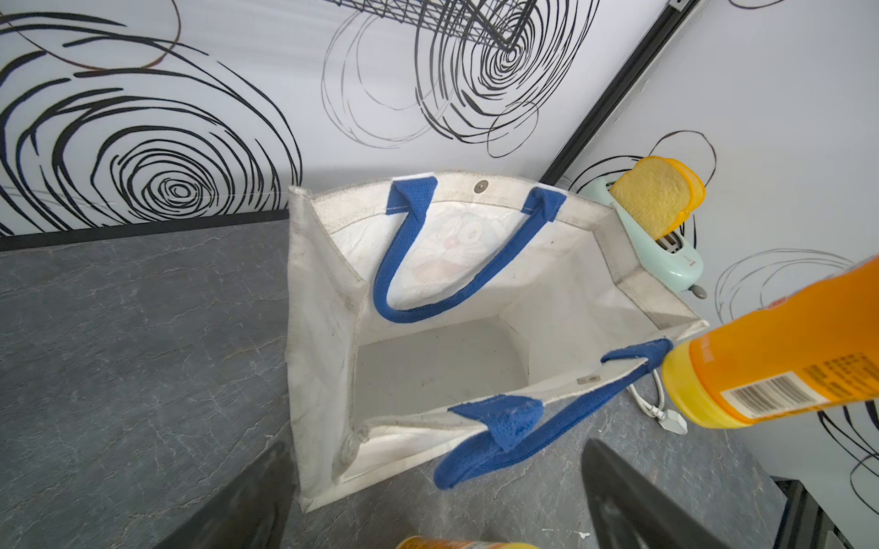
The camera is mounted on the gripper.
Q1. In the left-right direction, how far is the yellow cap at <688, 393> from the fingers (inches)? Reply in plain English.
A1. Lining my fingers up with the yellow cap at <688, 393> takes a sideways move of 5.5 in to the right.

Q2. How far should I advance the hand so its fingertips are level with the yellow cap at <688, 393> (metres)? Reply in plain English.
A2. Along the gripper's pointing direction, the yellow cap at <688, 393> lies ahead of the fingertips by 0.063 m.

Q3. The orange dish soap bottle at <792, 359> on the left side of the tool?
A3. No.

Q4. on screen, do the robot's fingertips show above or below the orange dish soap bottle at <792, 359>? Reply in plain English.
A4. The robot's fingertips appear below the orange dish soap bottle at <792, 359> in the photo.

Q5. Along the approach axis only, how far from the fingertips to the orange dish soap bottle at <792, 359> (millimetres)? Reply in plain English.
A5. In the gripper's forward direction, the gap from the tips to the orange dish soap bottle at <792, 359> measures 41 mm.

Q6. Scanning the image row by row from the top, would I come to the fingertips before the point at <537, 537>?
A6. Yes.

